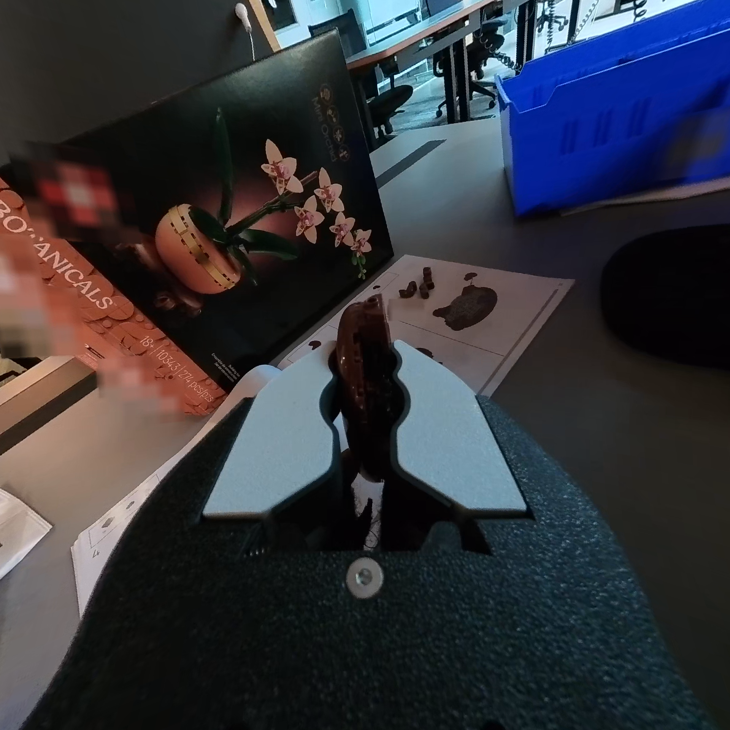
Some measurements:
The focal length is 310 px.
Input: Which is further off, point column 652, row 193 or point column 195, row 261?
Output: point column 652, row 193
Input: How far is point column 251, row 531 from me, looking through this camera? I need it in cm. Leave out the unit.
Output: 6.1
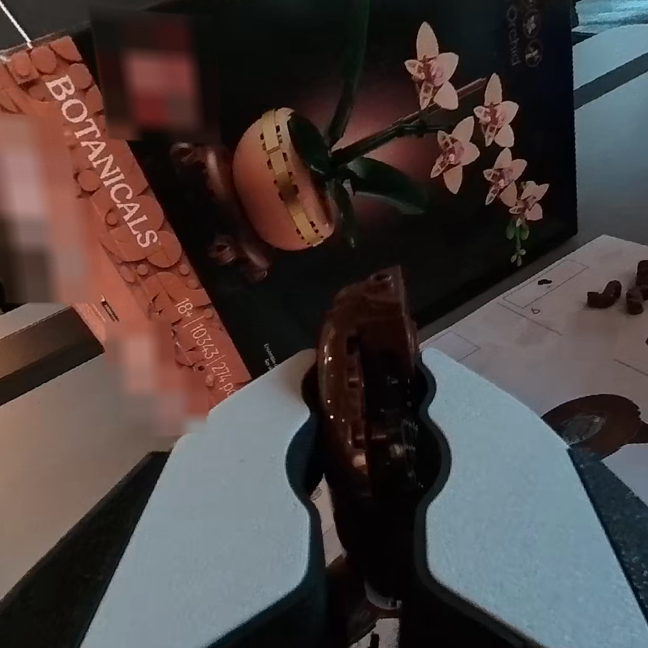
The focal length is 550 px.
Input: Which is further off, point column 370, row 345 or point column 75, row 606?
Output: point column 370, row 345
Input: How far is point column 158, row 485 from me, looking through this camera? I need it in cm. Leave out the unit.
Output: 8.8
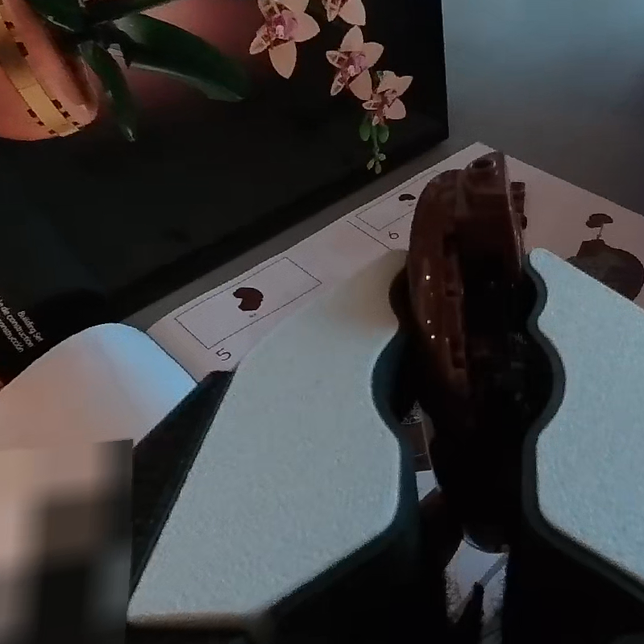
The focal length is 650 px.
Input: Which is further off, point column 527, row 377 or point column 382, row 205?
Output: point column 382, row 205
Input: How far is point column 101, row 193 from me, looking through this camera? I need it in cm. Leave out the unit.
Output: 25.9
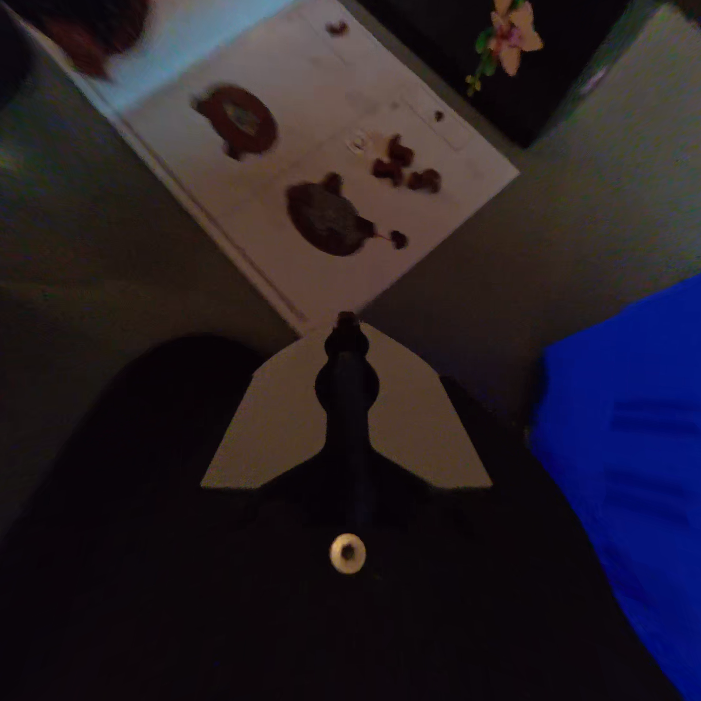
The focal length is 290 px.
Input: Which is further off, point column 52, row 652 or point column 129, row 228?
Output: point column 129, row 228
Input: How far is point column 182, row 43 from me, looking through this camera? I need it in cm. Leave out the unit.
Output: 19.7
